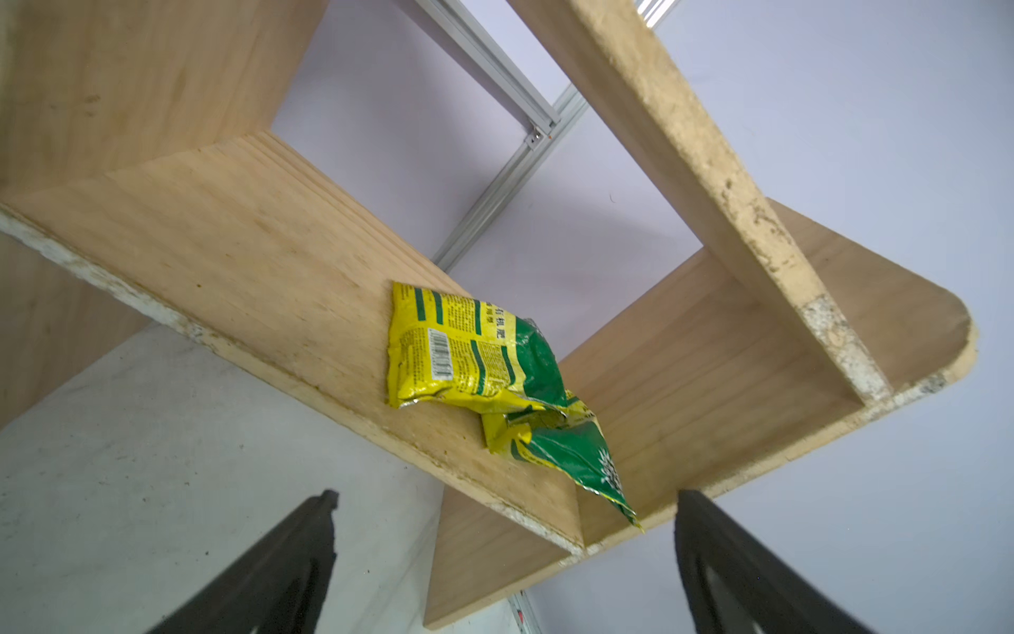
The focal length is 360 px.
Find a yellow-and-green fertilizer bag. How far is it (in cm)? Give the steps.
Pixel: (473, 357)
Endpoints: (493, 453), (547, 342)
Span in pixels = √((547 − 493)² + (453 − 342)²) = 123 px
Physical span ≈ 9.2 cm
Depth = focal length × physical span ÷ span in pixels = 360 × 9.2 ÷ 123 = 26.9 cm
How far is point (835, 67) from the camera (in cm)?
35.5
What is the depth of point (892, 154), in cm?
32.3
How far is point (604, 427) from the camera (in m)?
0.33
